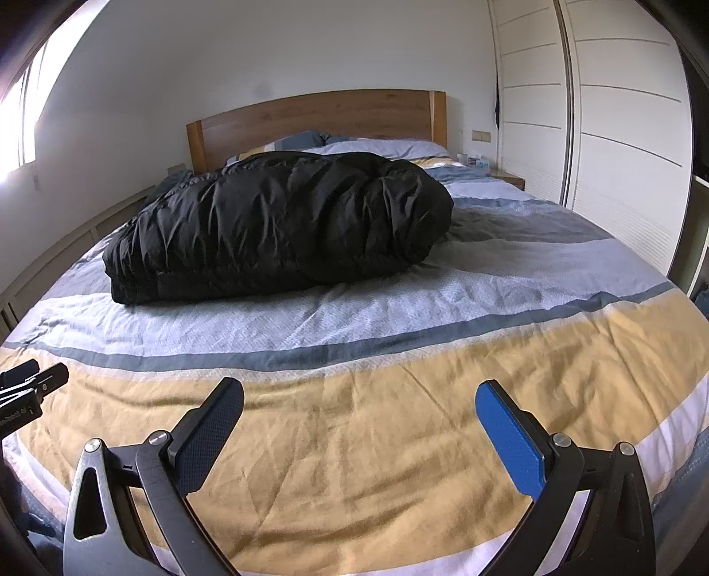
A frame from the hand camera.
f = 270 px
Operator: What's the depth to point (221,477)? (in mm) Digits only.
Robot: 152
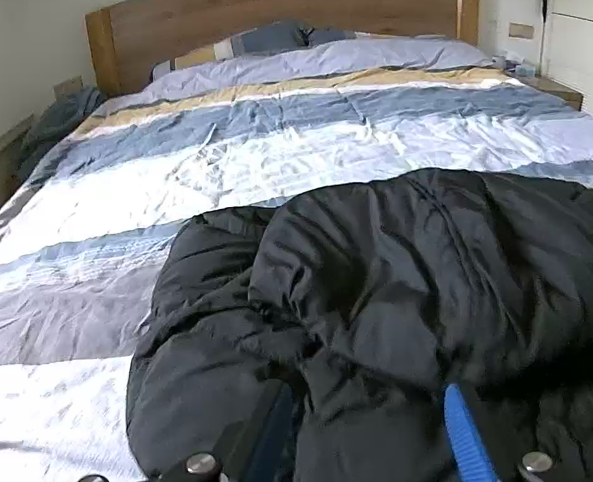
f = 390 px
Operator: What's the depth to point (351,93)? (in mm) Digits only.
Robot: 1116
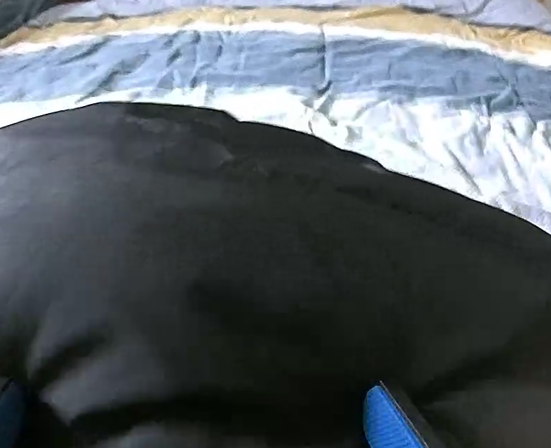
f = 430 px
Operator: What's the depth to point (391,67)? (in mm) Digits only.
Robot: 681
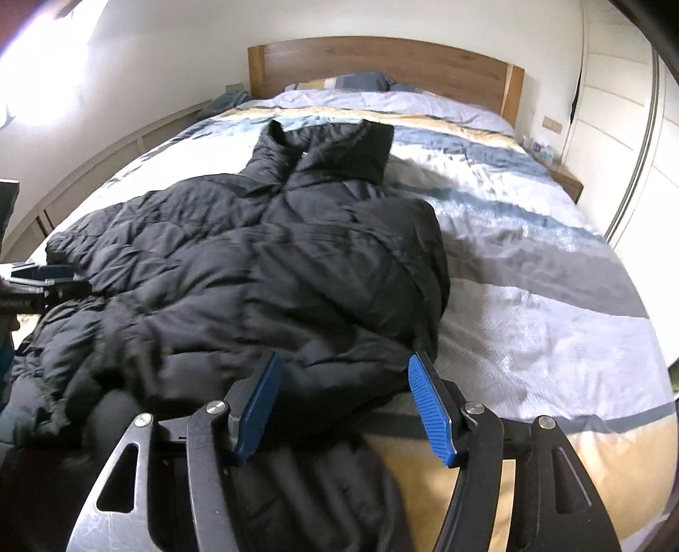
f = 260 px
Operator: What's the depth to point (289,241)? (in mm) Digits only.
Robot: 210
